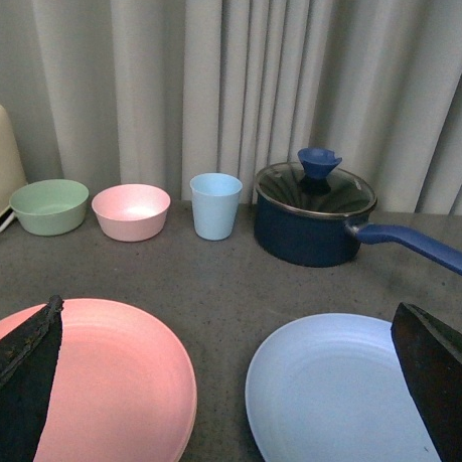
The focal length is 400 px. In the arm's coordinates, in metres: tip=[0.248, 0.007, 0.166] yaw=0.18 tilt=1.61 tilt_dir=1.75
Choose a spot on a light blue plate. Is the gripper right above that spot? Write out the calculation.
Light blue plate: at (331, 392)
Spot straight below the gripper: below the image
Offset right in the image ≈ 0.119 m
Offset up in the image ≈ 0.179 m
Image right, in the arm's axes = (cos(yaw), sin(yaw)) = (cos(0.18), sin(0.18)) = (0.984, 0.179)
Image up, in the arm's axes = (-sin(yaw), cos(yaw)) = (-0.179, 0.984)
Move = offset right · image right + offset up · image up = 0.119 · (0.984, 0.179) + 0.179 · (-0.179, 0.984) = (0.085, 0.197) m
Goal = tip + move = (0.248, 0.007) + (0.085, 0.197) = (0.333, 0.204) m
Distance to move = √(0.085² + 0.197²) = 0.215 m
Lined up (within 0.02 m)? 0.215 ≥ 0.02, so no
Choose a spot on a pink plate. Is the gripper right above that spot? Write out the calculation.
Pink plate: at (121, 382)
Spot straight below the gripper: below the image
Offset right in the image ≈ -0.077 m
Offset up in the image ≈ 0.181 m
Image right, in the arm's axes = (cos(yaw), sin(yaw)) = (cos(0.18), sin(0.18)) = (0.984, 0.179)
Image up, in the arm's axes = (-sin(yaw), cos(yaw)) = (-0.179, 0.984)
Move = offset right · image right + offset up · image up = -0.077 · (0.984, 0.179) + 0.181 · (-0.179, 0.984) = (-0.108, 0.164) m
Goal = tip + move = (0.248, 0.007) + (-0.108, 0.164) = (0.140, 0.171) m
Distance to move = √((-0.108)² + 0.164²) = 0.196 m
Lined up (within 0.02 m)? 0.196 ≥ 0.02, so no
